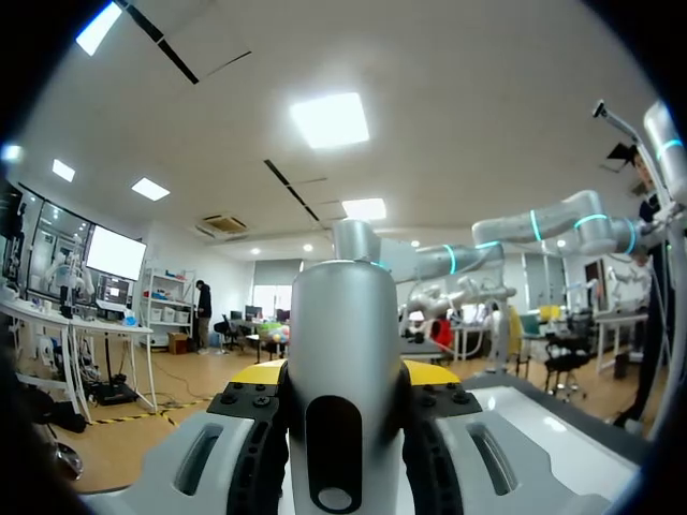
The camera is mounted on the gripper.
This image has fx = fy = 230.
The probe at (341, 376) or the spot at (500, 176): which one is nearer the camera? The probe at (341, 376) is nearer.
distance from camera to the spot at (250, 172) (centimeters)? 243.9 cm.
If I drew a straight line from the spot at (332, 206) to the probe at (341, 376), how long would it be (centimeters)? Roughly 347.9 cm.
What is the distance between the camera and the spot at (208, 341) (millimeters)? Roughly 4411 mm from the viewpoint.
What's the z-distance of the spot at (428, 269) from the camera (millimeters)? Depth: 600 mm.
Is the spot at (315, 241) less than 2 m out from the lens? No.
